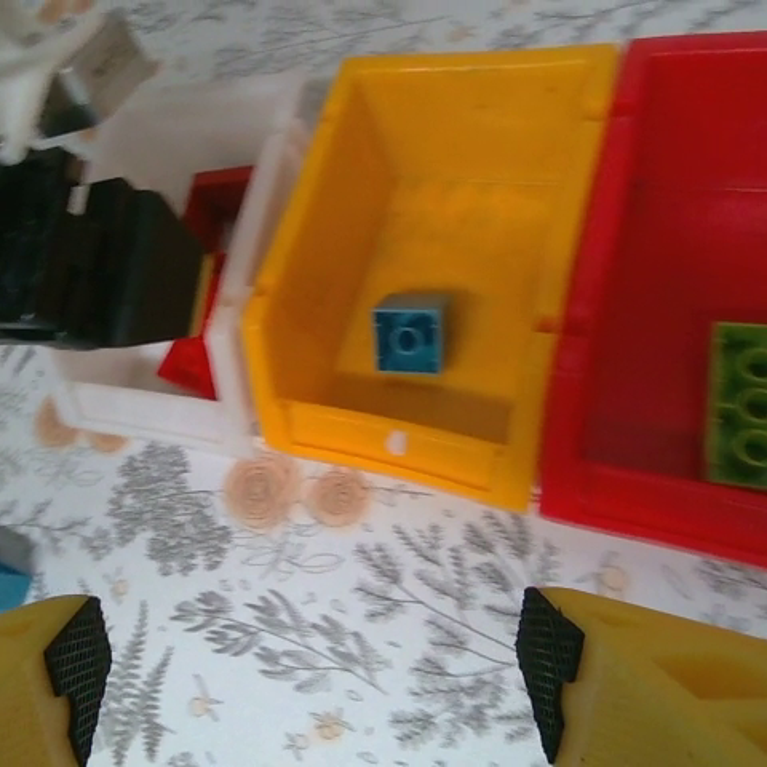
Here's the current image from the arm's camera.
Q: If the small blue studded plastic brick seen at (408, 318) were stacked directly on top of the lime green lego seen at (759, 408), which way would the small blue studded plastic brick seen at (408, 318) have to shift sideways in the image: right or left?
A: right
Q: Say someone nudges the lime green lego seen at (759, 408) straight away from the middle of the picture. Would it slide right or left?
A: right
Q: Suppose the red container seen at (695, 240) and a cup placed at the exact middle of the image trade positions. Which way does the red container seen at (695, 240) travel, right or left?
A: left
